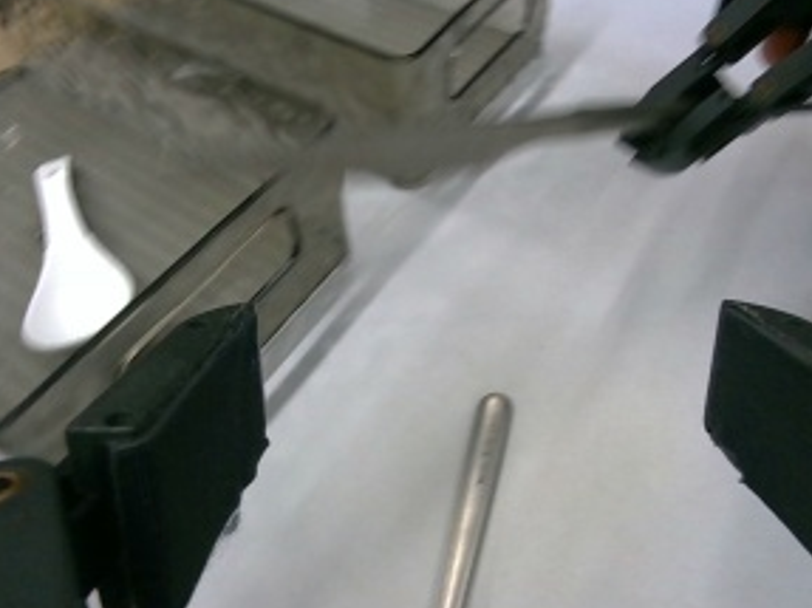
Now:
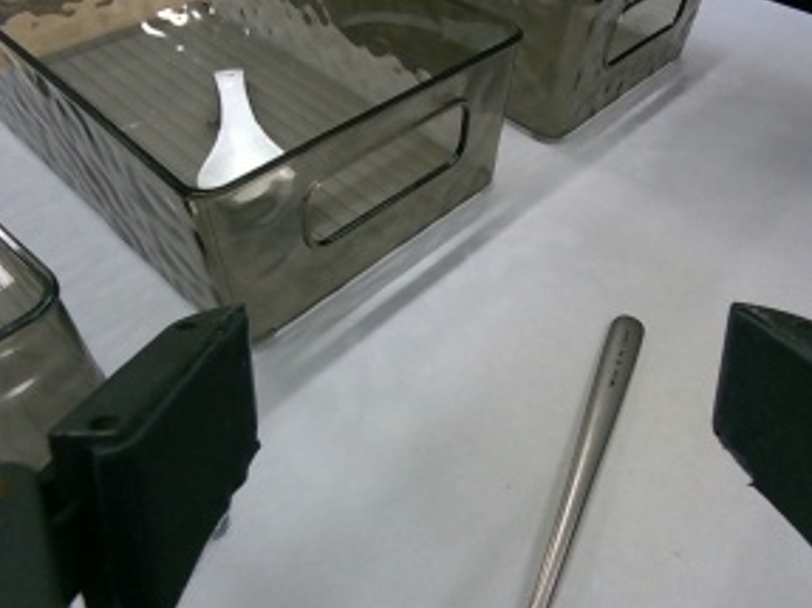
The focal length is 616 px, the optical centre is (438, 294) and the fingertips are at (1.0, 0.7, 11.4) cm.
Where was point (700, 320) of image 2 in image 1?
[570, 383]
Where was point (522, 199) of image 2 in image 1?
[383, 265]
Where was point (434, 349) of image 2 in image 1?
[300, 470]
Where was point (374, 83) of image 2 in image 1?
[210, 152]
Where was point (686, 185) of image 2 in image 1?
[553, 216]
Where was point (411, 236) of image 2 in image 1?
[271, 334]
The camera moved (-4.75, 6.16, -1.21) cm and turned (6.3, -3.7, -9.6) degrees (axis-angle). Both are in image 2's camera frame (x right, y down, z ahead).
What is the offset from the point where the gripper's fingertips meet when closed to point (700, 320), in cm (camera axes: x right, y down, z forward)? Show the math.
In image 1: (570, 383)
Lens distortion: small
With the camera's turn undone = (570, 383) rotated by (-6.3, 3.7, 9.6) degrees = (593, 480)
Disparity in y = 480 − 320 = 160 px
Pixels from centre = 480 − 294 = 186 px
Depth = (focal length × move down − pixels from centre × move ahead) / disparity = (616 × 6.16 − 186 × (-1.21)) / 160 = (3794.56 − (-225.06)) / 160 = 4019.62 / 160 = 25.1 cm
Right of the camera = (x − centre x) × depth / focal length = (700 − 438) × 25.1 / 616 = 10.7 cm
Down from the camera = (y − centre y) × depth / focal length = (320 − 294) × 25.1 / 616 = 1.1 cm
Offset = (right, down, depth) − fingertips = (10.7, 1.1, 25.1) − (1.0, 0.7, 11.4) = (9.7, 0.4, 13.7) cm
Between the fingers? no
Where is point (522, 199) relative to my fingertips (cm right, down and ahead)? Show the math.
In image 1: (383, 265)
Lens distortion: small
With the camera's turn undone = (383, 265) rotated by (-6.3, 3.7, 9.6) degrees = (423, 327)
Disparity in y = 327 − 199 = 128 px
Pixels from centre = 327 − 294 = 33 px
Depth = (focal length × move down − pixels from centre × move ahead) / disparity = (616 × 6.16 − 33 × (-1.21)) / 128 = (3794.56 − (-39.93)) / 128 = 3834.49 / 128 = 30.0 cm
Right of the camera = (x − centre x) × depth / focal length = (522 − 438) × 30.0 / 616 = 4.1 cm
Down from the camera = (y − centre y) × depth / focal length = (199 − 294) × 30.0 / 616 = -4.6 cm
Offset = (right, down, depth) − fingertips = (4.1, -4.6, 30.0) − (1.0, 0.7, 11.4) = (3.1, -5.3, 18.6) cm
Between the fingers? no
